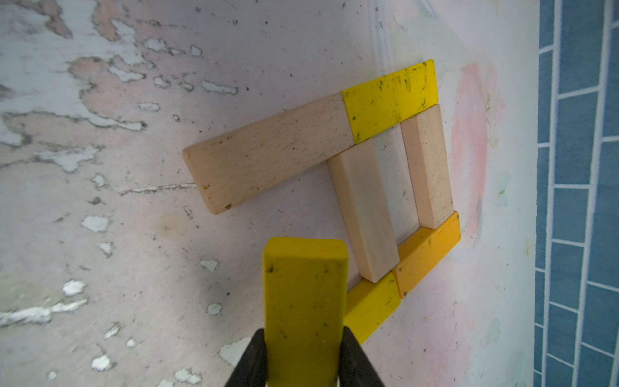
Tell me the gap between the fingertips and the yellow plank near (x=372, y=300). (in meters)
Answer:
Approx. 0.079 m.
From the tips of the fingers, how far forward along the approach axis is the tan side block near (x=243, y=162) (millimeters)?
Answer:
Approx. 37 mm.
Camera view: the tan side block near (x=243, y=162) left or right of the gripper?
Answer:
Left.
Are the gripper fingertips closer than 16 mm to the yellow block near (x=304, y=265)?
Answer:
No.
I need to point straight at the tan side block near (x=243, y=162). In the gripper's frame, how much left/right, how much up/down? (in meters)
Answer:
Left 0.027 m, up 0.060 m.
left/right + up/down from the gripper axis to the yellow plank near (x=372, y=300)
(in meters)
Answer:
Right 0.050 m, down 0.037 m.
